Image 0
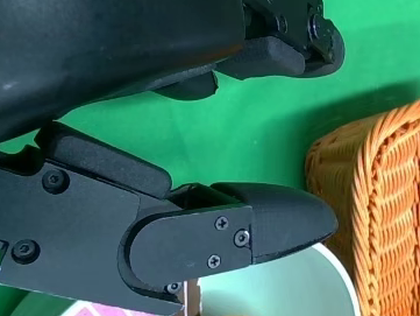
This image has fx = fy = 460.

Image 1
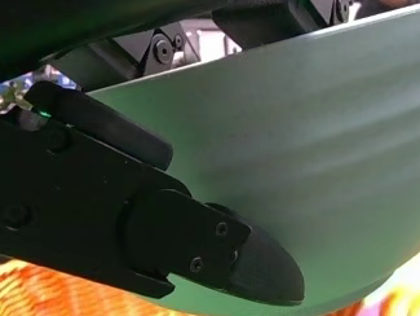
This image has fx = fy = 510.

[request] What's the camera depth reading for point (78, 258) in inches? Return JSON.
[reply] {"answer_in": 4.5}
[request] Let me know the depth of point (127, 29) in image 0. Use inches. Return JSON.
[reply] {"answer_in": 3.2}
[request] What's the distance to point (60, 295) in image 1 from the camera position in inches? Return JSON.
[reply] {"answer_in": 18.6}
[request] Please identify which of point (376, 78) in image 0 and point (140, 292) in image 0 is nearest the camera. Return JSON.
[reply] {"answer": "point (140, 292) in image 0"}
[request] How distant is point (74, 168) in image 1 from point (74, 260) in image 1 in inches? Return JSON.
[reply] {"answer_in": 0.8}
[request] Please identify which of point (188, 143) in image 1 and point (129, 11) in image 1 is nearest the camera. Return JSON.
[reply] {"answer": "point (129, 11) in image 1"}
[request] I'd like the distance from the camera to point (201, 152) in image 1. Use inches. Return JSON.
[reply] {"answer_in": 5.9}
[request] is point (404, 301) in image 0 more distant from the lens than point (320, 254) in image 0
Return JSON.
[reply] {"answer": true}
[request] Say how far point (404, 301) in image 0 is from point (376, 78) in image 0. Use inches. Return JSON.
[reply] {"answer_in": 8.6}
